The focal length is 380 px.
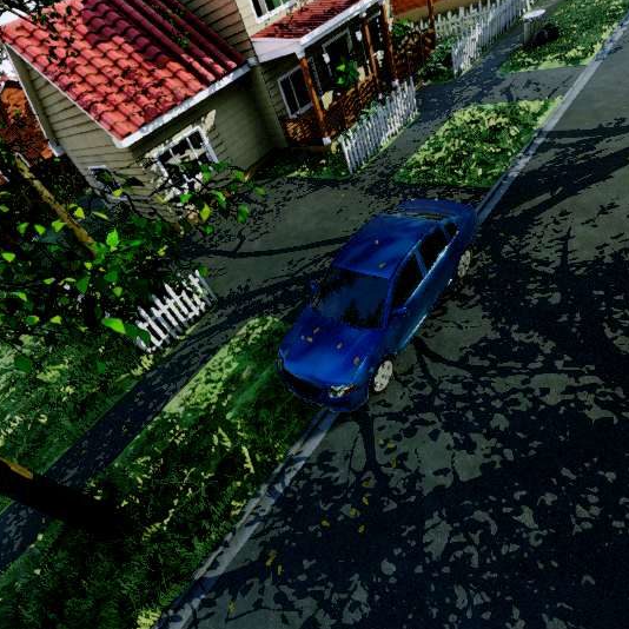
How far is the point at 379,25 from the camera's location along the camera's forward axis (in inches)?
665

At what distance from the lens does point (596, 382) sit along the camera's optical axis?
505cm

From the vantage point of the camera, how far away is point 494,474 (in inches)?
183

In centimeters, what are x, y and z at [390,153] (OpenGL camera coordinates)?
(230, 494, -1180)

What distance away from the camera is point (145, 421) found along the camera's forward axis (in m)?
6.99

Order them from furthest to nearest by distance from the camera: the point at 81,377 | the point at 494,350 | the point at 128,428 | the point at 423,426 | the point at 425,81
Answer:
the point at 425,81
the point at 81,377
the point at 128,428
the point at 494,350
the point at 423,426

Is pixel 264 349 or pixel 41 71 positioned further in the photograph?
pixel 41 71

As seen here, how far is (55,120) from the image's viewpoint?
1283 cm

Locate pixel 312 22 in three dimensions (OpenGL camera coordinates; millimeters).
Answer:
(-89, 8758, -11413)

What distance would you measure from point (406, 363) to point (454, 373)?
735 millimetres

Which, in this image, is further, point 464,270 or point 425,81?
point 425,81

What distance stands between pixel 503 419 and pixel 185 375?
5.67 m

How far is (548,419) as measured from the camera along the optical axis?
4894 millimetres

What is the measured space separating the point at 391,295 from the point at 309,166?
877cm

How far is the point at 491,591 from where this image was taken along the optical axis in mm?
3875

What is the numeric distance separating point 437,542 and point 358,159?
10.4 m

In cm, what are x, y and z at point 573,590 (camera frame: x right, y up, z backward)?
(244, -263, -371)

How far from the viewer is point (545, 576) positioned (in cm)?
384

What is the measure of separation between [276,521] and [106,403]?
4.82 meters

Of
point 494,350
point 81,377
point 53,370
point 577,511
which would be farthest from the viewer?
point 53,370

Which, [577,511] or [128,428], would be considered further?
[128,428]

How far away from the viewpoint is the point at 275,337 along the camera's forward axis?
7.51 m

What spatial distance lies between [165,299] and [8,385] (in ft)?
17.7
